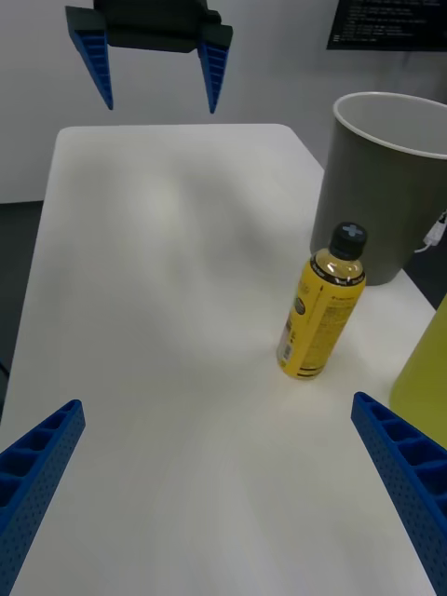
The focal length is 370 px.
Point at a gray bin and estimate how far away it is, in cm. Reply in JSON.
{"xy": [392, 186], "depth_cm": 44.8}
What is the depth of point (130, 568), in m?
0.31
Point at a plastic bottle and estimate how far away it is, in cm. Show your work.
Position in the image: (322, 318)
Endpoints: (298, 287), (350, 313)
Size in pixels = √((350 - 298)² + (313 - 287)²) = 58 px
True size ≈ 5.7 cm
Depth = focal length · true size / size in pixels = 370 · 5.7 / 58 = 36.4 cm
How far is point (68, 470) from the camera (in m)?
0.36
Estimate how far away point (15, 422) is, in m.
0.39
